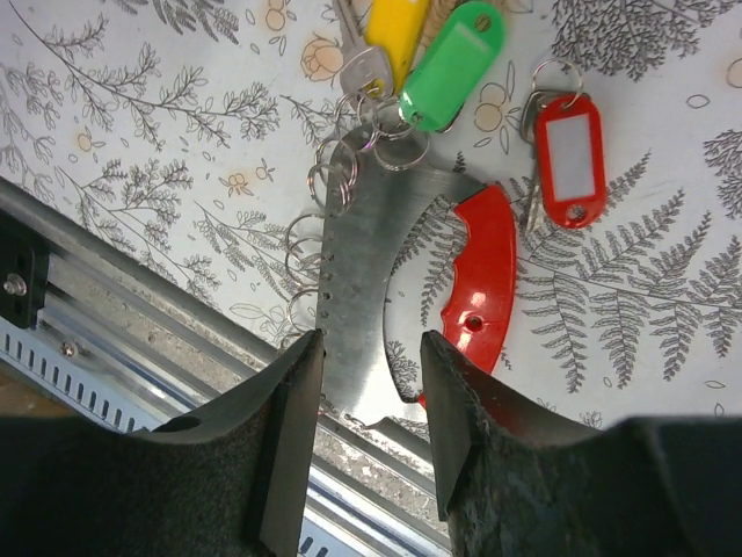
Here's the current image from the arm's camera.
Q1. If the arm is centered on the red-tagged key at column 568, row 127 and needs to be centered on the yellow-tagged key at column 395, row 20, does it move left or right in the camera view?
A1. left

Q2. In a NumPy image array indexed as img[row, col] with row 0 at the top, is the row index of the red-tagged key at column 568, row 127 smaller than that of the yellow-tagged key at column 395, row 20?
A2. no

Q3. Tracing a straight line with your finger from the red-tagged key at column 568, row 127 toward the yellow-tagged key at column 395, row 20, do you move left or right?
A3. left

